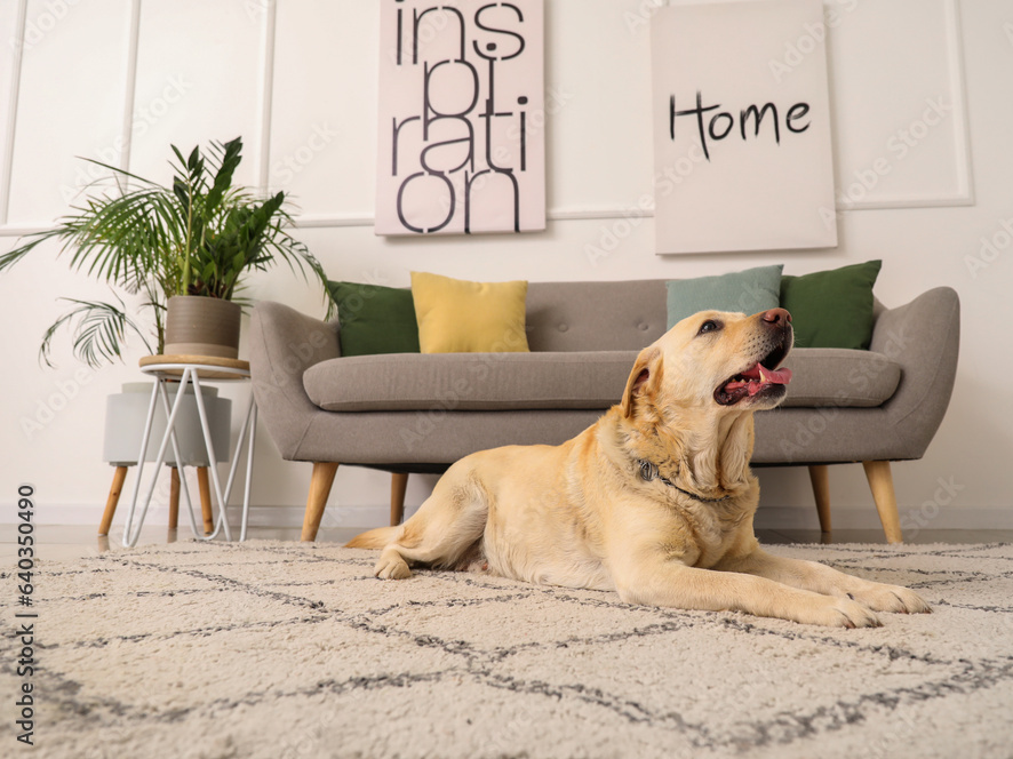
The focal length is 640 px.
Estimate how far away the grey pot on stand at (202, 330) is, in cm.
267.6
